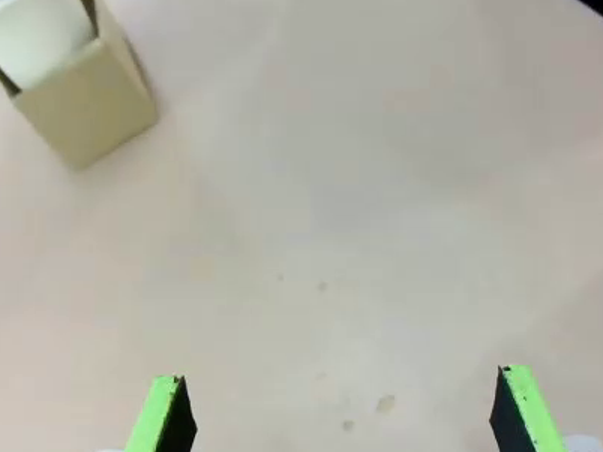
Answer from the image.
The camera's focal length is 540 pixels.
In this image, the depth of the spot at (306, 406) is roughly 28.1 cm.
As the crow flies, the spot at (306, 406) to the spot at (200, 386) is 6.4 cm.
The distance between the lens and the spot at (54, 201) is 40.7 cm.
The distance from the camera to the spot at (393, 247) is 31.7 cm.
The distance between the camera and the spot at (15, 3) comes out to 29.4 cm.
Measured from the camera, the spot at (542, 446) is 9.8 cm away.
Relative to the camera, the spot at (387, 165) sits at a depth of 34.6 cm.
The estimated depth of the spot at (200, 386) from the camera is 30.1 cm.
